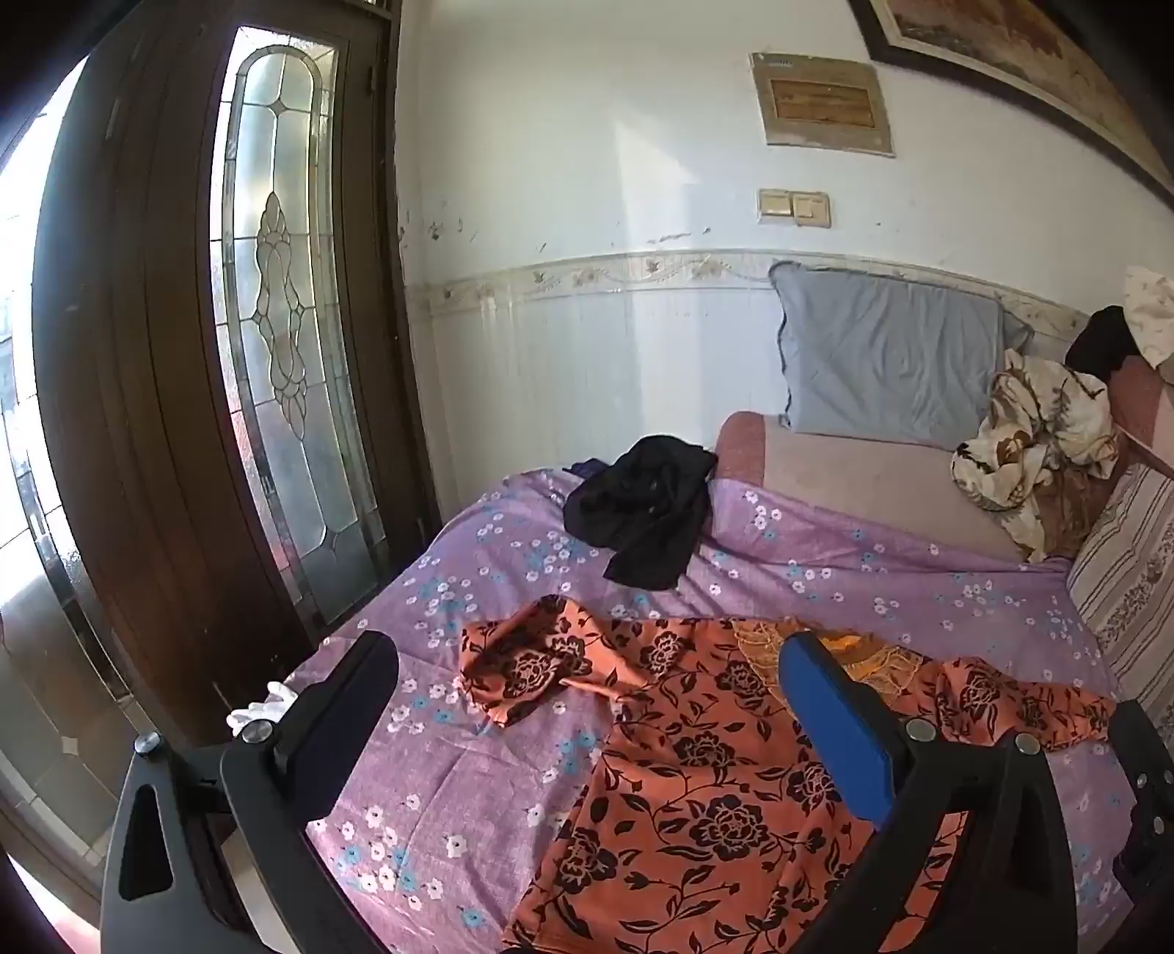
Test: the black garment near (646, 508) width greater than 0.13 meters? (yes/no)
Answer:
Yes.
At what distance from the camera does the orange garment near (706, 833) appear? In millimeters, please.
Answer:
321
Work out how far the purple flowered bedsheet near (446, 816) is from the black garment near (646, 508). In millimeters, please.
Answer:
627
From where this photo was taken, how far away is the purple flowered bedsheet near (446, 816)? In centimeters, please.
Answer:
35.3
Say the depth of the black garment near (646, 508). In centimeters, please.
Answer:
84.2
